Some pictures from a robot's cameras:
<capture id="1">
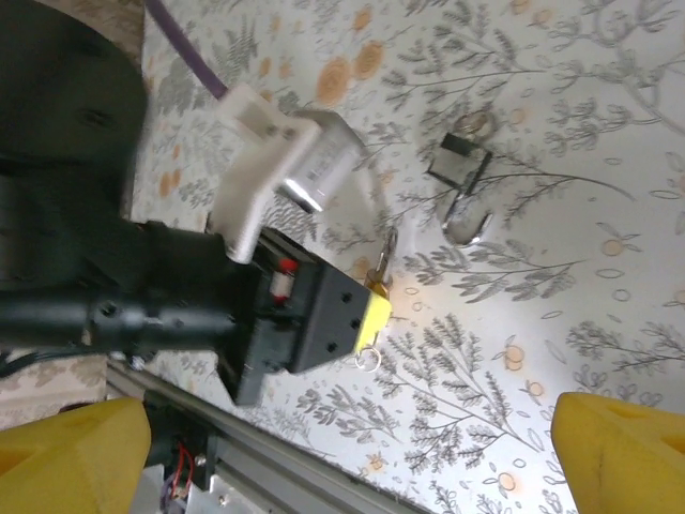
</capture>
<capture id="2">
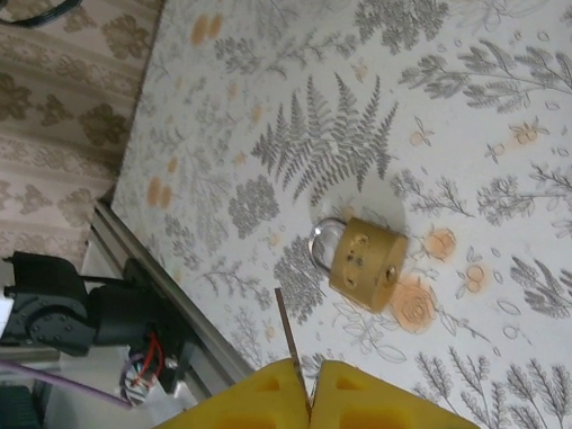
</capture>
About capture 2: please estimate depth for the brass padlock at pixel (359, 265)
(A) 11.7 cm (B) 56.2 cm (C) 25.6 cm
C
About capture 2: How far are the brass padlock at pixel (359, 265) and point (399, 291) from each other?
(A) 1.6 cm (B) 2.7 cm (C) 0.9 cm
B
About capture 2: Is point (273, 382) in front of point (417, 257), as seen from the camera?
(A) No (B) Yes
B
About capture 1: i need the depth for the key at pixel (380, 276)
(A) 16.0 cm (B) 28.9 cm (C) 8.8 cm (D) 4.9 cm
B
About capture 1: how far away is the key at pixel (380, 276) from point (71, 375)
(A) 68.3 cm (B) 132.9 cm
A
